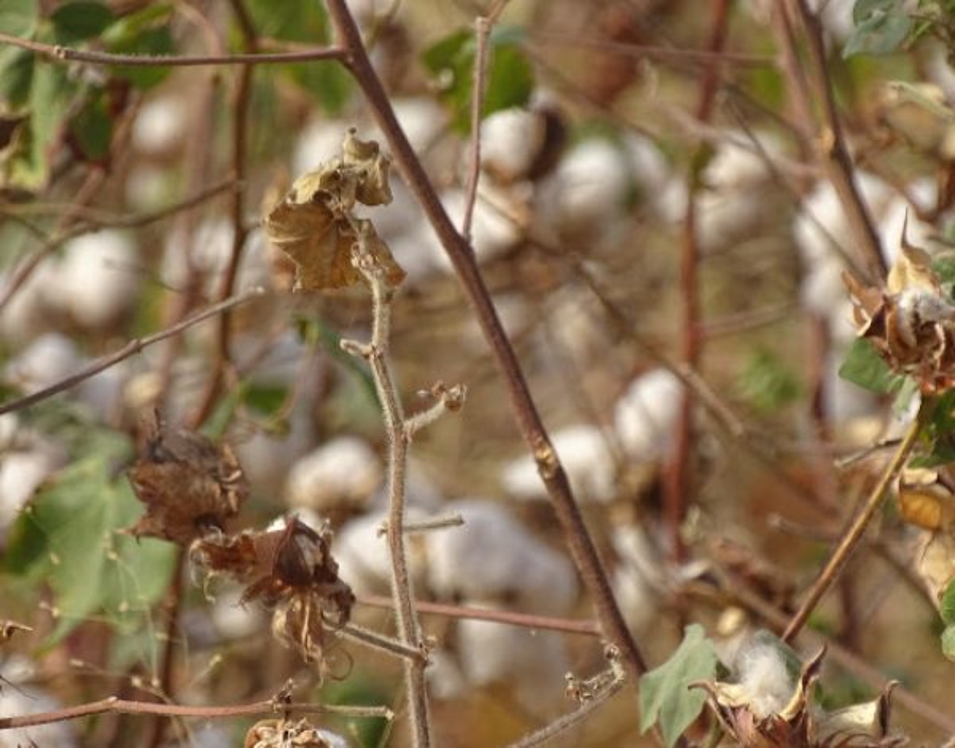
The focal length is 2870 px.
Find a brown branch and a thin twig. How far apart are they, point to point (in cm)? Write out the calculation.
Brown branch: pixel (857, 529), depth: about 94.3 cm
Thin twig: pixel (492, 615), depth: about 100.6 cm
Difference across the image: about 12.4 cm
Depth difference = 100.6 - 94.3 = 6.3 cm
Distance = sqrt(difference across the image^2 + depth difference^2) = sqrt(12.4^2 + 6.3^2) = 13.9 cm
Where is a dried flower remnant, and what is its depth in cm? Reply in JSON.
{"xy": [285, 580], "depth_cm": 90.0}
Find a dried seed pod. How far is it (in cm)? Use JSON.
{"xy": [185, 486], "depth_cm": 100.6}
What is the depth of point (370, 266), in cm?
92.4
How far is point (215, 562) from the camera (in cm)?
91.5
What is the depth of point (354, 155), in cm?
93.1
